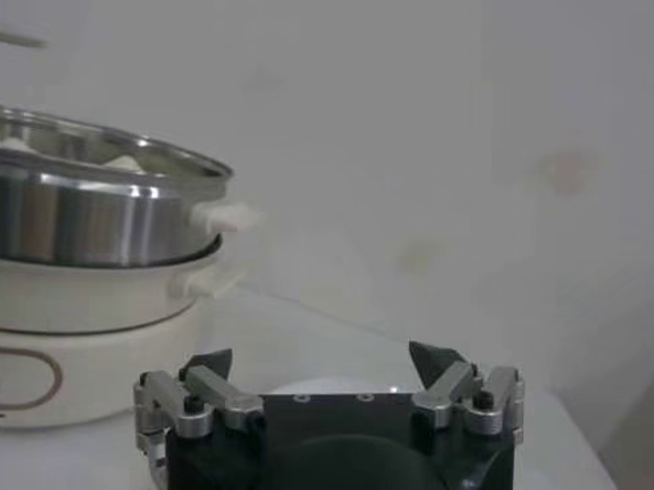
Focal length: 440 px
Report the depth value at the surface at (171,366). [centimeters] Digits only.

40

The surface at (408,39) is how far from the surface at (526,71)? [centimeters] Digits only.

17

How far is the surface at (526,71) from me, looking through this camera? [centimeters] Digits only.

61

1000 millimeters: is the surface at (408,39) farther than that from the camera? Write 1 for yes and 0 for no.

0

